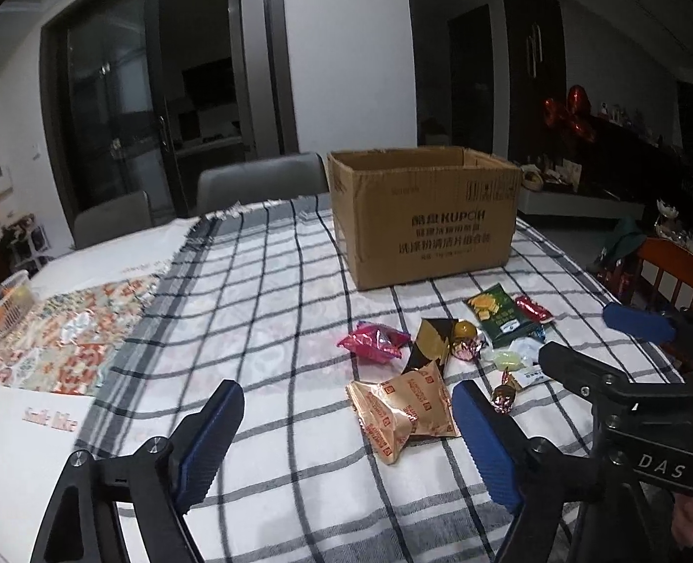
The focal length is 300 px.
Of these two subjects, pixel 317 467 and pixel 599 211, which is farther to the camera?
pixel 599 211

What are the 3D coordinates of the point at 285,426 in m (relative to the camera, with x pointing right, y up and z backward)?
(-0.051, -0.121, -0.230)

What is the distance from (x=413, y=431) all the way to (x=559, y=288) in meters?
0.320

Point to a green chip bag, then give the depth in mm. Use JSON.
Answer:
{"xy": [497, 312], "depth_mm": 303}

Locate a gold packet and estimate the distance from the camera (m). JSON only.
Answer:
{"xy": [403, 413], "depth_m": 0.194}

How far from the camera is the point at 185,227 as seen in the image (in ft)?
2.278

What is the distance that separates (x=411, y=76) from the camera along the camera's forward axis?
1230mm

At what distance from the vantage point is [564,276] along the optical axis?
383mm

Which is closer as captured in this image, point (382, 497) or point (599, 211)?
point (382, 497)

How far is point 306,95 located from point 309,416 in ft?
4.710

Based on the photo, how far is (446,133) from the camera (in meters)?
3.291

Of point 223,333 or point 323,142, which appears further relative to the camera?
point 323,142

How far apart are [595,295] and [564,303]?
0.252ft

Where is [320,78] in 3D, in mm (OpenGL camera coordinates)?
(-122, 967, -1207)

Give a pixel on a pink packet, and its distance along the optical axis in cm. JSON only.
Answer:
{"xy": [373, 342], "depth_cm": 26.3}

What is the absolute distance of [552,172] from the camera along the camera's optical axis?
2079 mm

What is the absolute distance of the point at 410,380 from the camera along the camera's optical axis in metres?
0.217

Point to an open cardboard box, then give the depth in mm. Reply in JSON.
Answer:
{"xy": [425, 213], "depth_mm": 338}

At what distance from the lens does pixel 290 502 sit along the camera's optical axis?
172 millimetres

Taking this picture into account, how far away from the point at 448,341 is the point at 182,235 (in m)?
0.637

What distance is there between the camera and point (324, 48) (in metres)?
1.123
